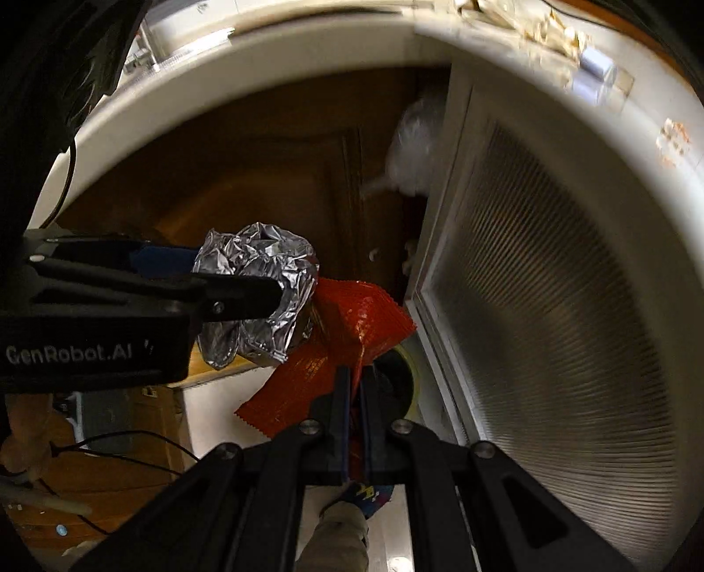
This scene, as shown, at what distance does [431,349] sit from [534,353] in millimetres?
204

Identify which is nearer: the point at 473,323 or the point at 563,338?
the point at 563,338

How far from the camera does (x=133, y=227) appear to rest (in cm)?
18.9

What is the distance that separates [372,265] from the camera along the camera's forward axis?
41.3 centimetres

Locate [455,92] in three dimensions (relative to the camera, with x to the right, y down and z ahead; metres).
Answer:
(0.066, -0.134, 0.126)

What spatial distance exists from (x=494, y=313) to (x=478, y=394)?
122 mm

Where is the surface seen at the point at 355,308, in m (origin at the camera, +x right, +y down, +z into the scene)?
(0.001, 0.003, 0.112)

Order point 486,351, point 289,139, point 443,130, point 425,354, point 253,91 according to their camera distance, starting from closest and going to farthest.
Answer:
point 253,91, point 443,130, point 289,139, point 486,351, point 425,354

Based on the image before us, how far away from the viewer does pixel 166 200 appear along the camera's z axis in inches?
7.29

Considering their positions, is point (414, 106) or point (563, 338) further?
point (414, 106)

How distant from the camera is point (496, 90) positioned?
0.098 metres

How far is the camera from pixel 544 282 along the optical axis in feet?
0.453

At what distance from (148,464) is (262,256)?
65.4 cm

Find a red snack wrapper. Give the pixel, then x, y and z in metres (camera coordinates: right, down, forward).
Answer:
(347, 338), at (-0.002, 0.015, 0.109)

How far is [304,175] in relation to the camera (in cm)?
22.7

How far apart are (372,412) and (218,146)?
20.4 cm

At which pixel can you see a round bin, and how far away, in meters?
(409, 375), 0.525 meters

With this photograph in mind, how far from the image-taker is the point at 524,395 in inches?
7.40

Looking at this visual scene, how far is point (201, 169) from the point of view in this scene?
0.175m
